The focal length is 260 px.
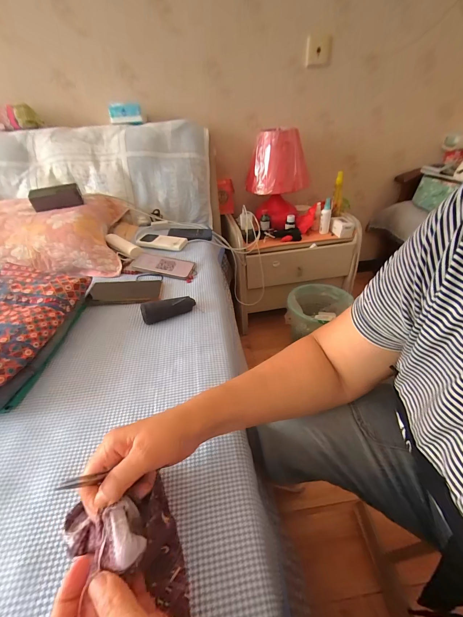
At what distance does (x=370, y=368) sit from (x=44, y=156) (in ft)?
3.784

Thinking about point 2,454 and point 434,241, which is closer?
point 434,241

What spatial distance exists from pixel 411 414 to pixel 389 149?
1413 mm

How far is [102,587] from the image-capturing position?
0.628ft

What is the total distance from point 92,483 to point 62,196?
78.2 centimetres

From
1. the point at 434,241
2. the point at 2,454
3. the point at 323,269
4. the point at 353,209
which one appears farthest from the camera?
the point at 353,209

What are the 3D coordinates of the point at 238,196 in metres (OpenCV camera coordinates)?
(0.035, -0.531, 1.243)

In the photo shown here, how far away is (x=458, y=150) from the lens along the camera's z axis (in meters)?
1.168

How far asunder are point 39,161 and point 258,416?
3.609 ft

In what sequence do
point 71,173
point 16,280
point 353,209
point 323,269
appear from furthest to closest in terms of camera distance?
point 353,209
point 323,269
point 71,173
point 16,280

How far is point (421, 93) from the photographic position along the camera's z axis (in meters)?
1.106

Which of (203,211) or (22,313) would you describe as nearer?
(22,313)

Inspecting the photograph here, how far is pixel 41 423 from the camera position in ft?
1.610

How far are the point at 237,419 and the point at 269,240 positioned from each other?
0.826 m

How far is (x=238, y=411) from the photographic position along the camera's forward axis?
0.308 m

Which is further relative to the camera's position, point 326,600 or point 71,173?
point 71,173

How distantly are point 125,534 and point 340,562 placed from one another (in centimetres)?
64.9

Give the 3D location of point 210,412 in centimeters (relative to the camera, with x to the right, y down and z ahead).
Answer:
(-2.3, 11.5, 29.1)

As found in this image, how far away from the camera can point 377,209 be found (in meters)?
1.431

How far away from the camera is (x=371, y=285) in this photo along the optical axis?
1.031ft

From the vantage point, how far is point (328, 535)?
0.637 metres

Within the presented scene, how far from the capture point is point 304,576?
22.69 inches

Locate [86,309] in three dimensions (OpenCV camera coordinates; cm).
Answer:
(-31.3, 0.2, 56.5)
